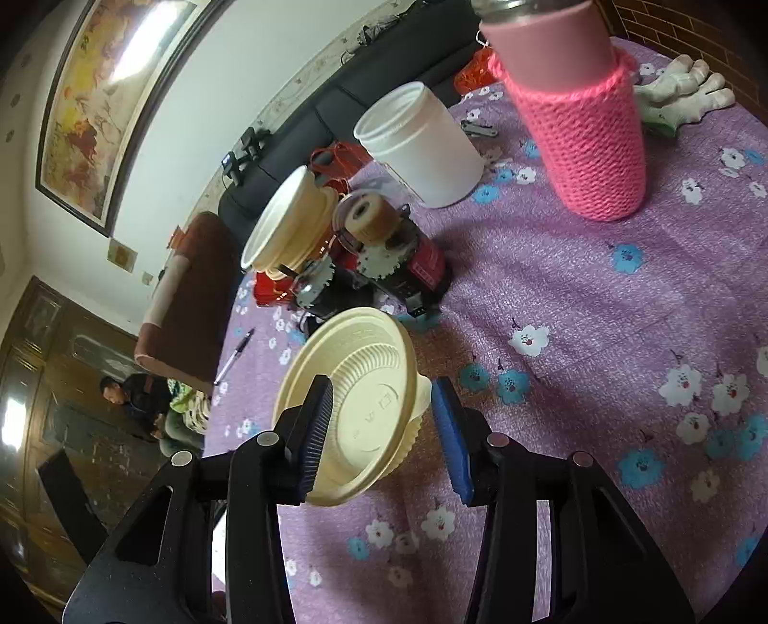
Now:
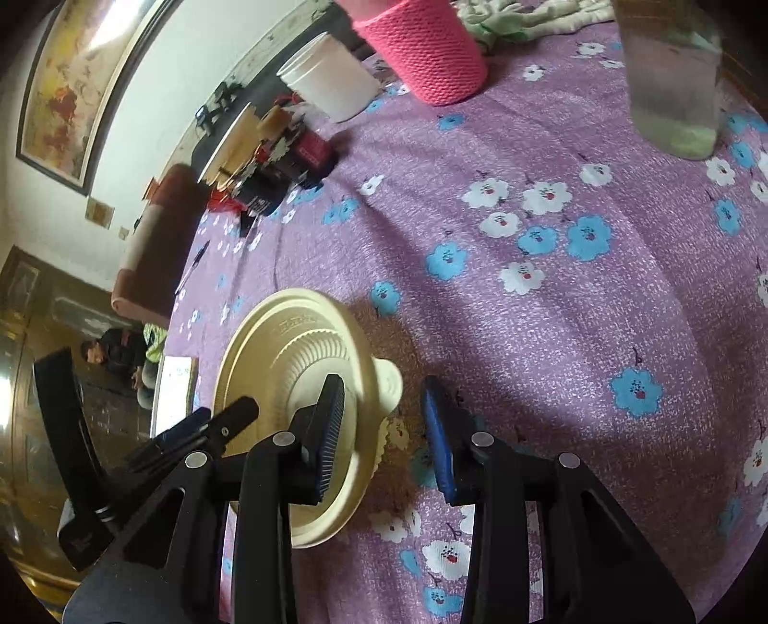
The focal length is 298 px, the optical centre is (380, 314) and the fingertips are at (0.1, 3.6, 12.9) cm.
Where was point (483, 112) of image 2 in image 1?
[657, 248]
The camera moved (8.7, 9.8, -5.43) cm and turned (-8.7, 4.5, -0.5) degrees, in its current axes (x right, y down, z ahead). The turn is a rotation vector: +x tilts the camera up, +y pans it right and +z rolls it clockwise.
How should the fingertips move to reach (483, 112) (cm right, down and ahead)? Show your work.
In image 1: (657, 248)
Lens distortion: too large to triangulate
Depth ≈ 18.1 cm
Right of the camera ≈ 8.0 cm
Down from the camera ≈ -15.7 cm
From the fingertips = (right, down, depth) - fingertips = (8.0, -15.7, 18.1) - (0.1, 3.6, 12.9) = (7.9, -19.3, 5.2) cm
Between the fingers? no
